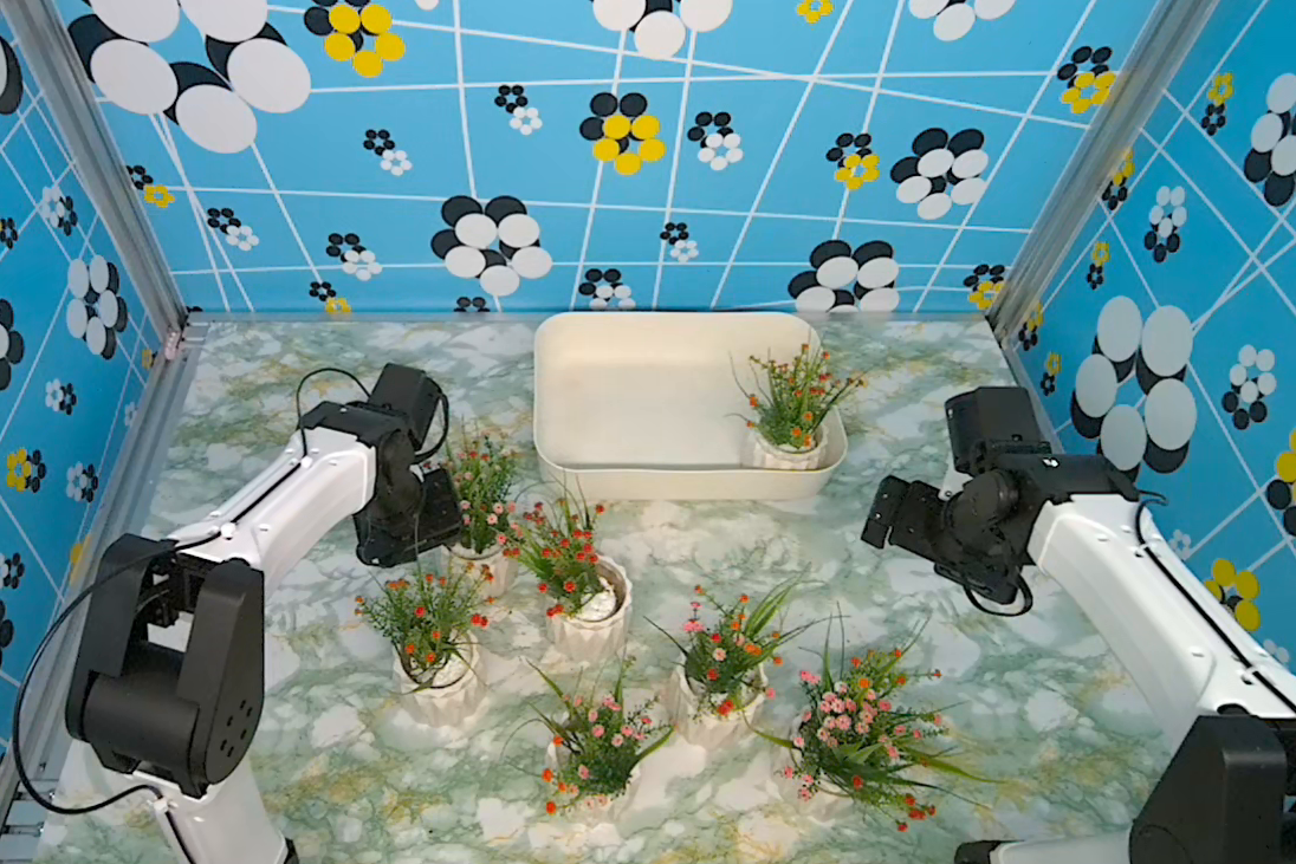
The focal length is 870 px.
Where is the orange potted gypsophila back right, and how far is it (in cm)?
(790, 398), 99.7 cm
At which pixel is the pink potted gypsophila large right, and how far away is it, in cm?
(862, 734), 71.4 cm
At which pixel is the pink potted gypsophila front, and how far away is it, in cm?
(598, 739), 73.6 cm
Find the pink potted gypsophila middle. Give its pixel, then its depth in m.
(721, 684), 0.783 m
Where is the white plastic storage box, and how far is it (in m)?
(650, 408), 1.167 m
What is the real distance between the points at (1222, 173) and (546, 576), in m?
0.79
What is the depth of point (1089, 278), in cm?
108.6
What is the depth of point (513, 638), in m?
0.93
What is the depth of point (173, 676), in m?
0.50
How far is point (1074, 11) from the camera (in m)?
0.93
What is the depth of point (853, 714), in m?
0.72
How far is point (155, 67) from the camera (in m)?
0.97
